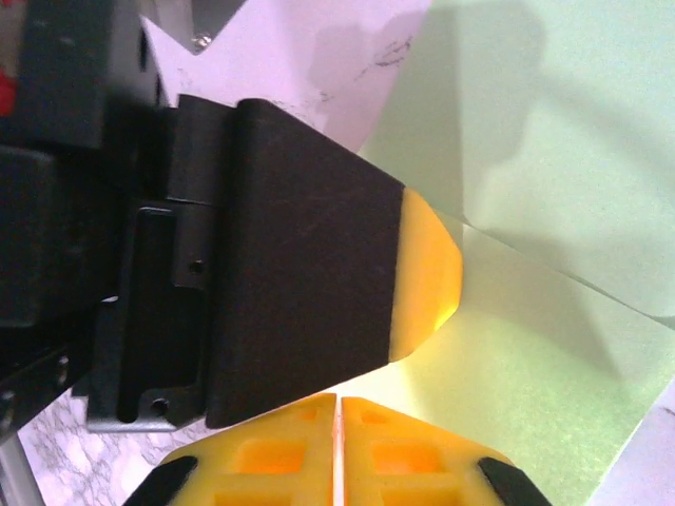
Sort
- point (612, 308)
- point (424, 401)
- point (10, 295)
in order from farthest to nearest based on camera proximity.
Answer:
point (424, 401) → point (612, 308) → point (10, 295)

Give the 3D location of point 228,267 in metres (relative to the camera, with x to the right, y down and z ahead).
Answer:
(-0.019, 0.002, 0.072)

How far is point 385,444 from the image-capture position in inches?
2.76

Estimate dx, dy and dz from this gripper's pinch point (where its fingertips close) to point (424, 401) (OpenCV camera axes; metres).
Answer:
(0.024, 0.005, 0.023)

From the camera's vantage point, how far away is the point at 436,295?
0.306 feet

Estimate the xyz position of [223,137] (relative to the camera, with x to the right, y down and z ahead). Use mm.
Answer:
(-21, -22, 77)

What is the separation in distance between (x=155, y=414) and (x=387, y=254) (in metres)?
0.05

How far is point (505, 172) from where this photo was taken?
110mm

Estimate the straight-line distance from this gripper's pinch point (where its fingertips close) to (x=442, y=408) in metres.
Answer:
0.04

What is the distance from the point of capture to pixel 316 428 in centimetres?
7.4

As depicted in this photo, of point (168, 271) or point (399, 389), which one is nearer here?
point (168, 271)

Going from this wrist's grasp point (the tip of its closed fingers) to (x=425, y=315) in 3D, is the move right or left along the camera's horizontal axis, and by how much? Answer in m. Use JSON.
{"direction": "right", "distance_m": 0.018}

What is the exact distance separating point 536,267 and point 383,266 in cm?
4.7

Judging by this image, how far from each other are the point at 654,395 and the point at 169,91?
0.22 m

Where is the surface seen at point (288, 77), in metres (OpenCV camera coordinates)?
(-0.019, -0.068, 0.158)

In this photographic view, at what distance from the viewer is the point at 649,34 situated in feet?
0.31

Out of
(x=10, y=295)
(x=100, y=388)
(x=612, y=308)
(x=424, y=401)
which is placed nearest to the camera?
(x=10, y=295)

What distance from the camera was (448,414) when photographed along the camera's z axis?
0.11 m

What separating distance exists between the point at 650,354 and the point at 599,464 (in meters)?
0.03

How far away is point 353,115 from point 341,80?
1.5 centimetres

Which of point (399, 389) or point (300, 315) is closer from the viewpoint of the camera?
point (300, 315)

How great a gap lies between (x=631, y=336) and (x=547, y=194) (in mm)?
38

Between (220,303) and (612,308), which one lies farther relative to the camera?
(612,308)

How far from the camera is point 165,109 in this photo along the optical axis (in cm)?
7.8

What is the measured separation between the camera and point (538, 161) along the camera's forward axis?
10.6 cm

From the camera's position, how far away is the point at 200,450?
0.07 meters

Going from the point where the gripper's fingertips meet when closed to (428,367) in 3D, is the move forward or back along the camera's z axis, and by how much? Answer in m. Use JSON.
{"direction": "forward", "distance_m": 0.023}
